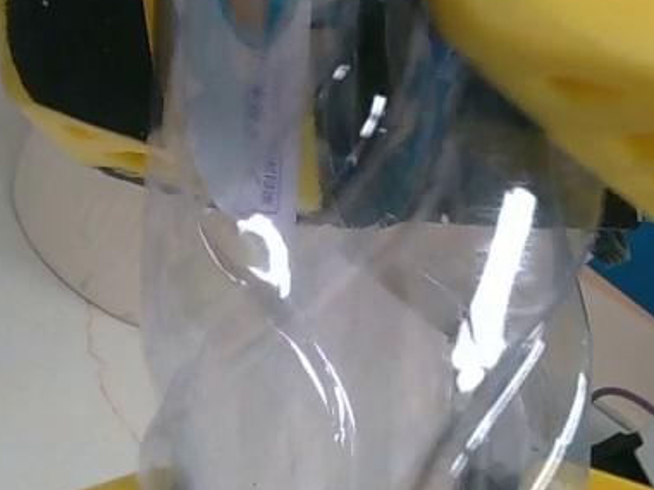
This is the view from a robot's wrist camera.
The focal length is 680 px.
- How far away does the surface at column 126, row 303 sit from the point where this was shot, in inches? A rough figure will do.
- 18 in.
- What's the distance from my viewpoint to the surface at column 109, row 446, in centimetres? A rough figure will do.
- 39 cm.
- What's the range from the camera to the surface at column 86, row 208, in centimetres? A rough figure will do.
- 42 cm.
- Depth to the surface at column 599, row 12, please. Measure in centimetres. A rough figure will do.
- 4 cm.
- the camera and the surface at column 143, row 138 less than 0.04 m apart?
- Nope.
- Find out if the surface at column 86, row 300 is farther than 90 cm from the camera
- Nope.
